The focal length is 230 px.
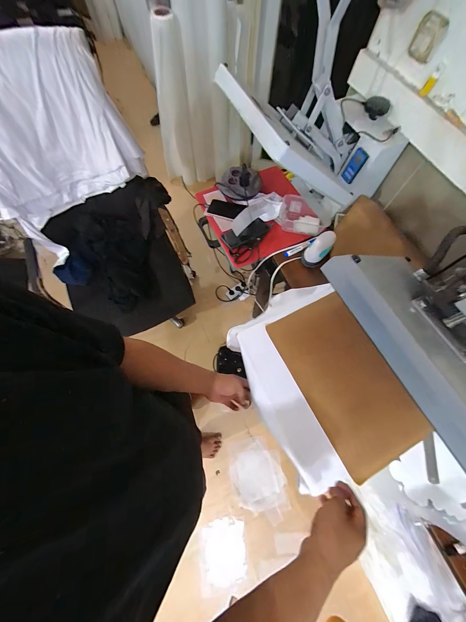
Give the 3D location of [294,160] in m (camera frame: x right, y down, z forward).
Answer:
(0.142, -0.346, 0.534)

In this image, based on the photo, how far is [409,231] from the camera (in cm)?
92.0

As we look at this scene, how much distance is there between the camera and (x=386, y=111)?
72.8 centimetres

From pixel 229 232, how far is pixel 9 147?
84.0 centimetres

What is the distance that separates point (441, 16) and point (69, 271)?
159.0cm

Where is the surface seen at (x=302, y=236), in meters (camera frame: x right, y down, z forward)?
(0.256, -0.277, 0.855)

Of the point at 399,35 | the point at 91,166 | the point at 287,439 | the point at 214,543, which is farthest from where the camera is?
the point at 214,543

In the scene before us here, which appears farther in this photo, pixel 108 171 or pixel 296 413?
pixel 108 171

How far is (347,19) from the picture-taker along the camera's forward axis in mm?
647

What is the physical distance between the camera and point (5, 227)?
1726 mm

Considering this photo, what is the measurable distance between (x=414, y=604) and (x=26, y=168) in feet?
7.574

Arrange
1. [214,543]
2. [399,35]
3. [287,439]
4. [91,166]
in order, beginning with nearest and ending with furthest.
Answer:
[287,439]
[399,35]
[91,166]
[214,543]

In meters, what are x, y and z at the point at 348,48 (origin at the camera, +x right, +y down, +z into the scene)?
(0.374, -0.845, 0.745)

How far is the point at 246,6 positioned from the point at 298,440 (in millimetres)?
1864

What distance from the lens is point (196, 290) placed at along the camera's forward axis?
160.5cm

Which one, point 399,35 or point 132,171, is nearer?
point 399,35

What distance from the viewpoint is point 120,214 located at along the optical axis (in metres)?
1.145

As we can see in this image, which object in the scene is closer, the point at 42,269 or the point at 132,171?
the point at 132,171

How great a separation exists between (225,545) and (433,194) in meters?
1.712

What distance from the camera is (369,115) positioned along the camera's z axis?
2.497 feet

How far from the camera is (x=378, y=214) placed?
932 millimetres

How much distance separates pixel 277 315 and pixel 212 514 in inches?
44.09

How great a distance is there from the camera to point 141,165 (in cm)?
101.1
